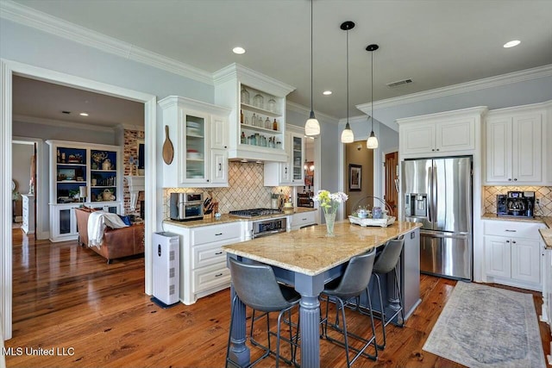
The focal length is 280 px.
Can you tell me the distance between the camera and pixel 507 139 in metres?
3.85

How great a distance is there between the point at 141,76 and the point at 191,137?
2.88 feet

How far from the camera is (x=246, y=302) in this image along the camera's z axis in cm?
186

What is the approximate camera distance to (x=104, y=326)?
2.72m

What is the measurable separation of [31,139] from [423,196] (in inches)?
319

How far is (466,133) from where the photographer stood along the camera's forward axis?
3.96m

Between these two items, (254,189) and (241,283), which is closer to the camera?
(241,283)

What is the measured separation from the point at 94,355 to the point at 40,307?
1420mm

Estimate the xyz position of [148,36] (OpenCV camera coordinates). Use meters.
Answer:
(-1.31, -1.52, 2.94)

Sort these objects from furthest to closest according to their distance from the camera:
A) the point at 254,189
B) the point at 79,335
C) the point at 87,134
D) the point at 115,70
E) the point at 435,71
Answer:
1. the point at 87,134
2. the point at 254,189
3. the point at 435,71
4. the point at 115,70
5. the point at 79,335

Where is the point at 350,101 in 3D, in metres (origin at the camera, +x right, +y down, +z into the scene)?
(1.34, -1.49, 5.12)

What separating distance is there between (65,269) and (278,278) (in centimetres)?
427

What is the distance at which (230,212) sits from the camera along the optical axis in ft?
14.0

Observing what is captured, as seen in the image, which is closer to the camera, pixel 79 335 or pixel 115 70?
pixel 79 335

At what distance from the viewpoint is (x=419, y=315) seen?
9.54ft

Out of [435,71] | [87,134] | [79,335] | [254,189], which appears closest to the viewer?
[79,335]

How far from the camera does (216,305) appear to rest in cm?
318

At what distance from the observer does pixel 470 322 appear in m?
2.75

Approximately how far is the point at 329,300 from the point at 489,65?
140 inches

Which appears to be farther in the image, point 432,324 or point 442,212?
point 442,212

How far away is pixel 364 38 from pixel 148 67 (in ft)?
8.11

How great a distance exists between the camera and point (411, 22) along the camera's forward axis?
8.83 ft

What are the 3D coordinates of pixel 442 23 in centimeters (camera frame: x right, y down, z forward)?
(159, -153, 271)
